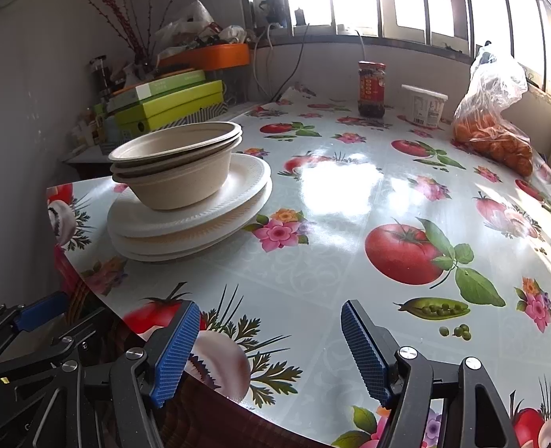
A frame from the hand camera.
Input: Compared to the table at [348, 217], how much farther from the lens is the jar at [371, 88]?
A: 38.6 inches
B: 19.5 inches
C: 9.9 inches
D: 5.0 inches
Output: C
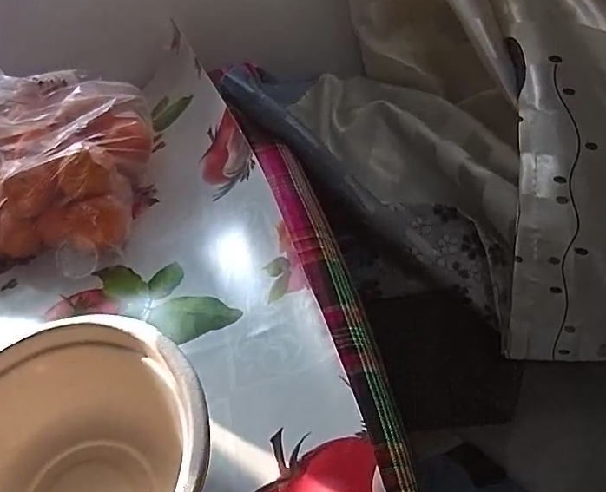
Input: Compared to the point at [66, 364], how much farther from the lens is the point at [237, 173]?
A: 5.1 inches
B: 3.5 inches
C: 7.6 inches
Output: A
